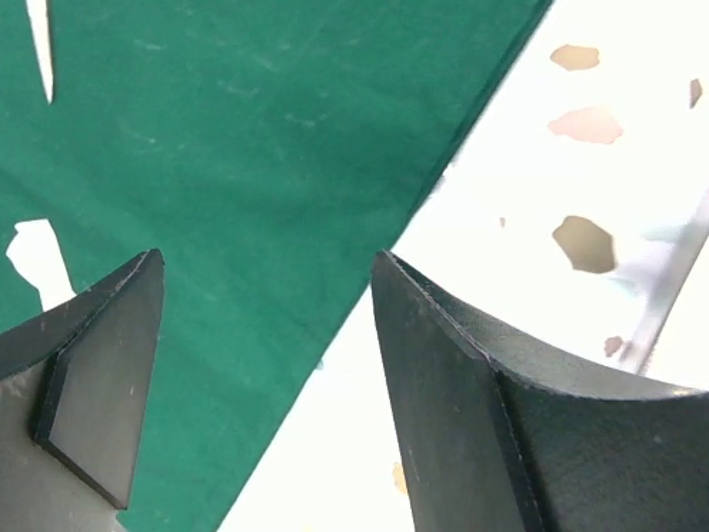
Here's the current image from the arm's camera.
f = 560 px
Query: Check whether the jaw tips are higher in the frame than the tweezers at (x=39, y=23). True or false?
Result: false
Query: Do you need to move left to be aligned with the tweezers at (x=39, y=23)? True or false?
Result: true
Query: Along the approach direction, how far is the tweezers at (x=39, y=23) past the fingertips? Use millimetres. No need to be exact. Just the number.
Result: 138
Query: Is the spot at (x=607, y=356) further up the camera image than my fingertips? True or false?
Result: false
